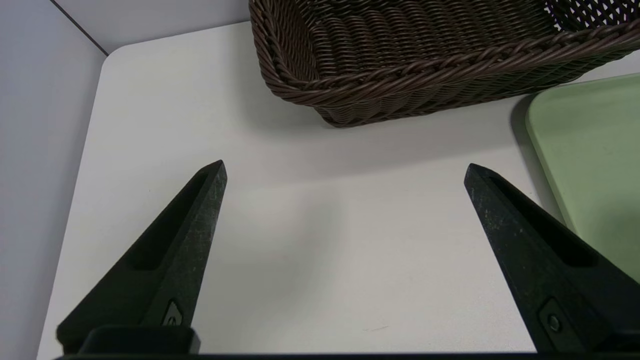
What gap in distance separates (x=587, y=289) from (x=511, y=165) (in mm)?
227

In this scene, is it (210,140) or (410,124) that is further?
(210,140)

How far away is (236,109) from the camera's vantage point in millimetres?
330

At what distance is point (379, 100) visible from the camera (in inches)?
9.52

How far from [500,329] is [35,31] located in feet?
1.58

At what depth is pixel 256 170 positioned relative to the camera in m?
0.30

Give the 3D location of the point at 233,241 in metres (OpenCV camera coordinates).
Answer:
(-0.073, 0.051, 0.275)

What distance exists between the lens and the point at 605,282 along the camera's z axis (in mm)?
70

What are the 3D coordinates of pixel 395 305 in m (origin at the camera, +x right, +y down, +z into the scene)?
(0.056, 0.092, 0.238)

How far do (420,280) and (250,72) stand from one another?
266mm

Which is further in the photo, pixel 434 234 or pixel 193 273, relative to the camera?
pixel 434 234

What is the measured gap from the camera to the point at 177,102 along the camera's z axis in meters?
0.35

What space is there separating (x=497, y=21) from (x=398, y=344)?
0.31 meters

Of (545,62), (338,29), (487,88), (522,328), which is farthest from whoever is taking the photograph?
(338,29)

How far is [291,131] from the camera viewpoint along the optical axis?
1.018 ft

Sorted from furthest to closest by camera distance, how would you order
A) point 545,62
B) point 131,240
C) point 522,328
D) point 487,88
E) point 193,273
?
point 131,240
point 487,88
point 522,328
point 545,62
point 193,273

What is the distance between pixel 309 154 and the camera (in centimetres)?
29.7

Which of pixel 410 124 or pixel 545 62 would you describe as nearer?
pixel 545 62

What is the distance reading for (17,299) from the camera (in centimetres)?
26.6

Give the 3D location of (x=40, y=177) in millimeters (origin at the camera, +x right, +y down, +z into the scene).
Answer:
(-261, -4, 298)

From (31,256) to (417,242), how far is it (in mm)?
333

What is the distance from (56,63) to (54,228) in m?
0.17

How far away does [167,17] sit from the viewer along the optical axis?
1.200ft
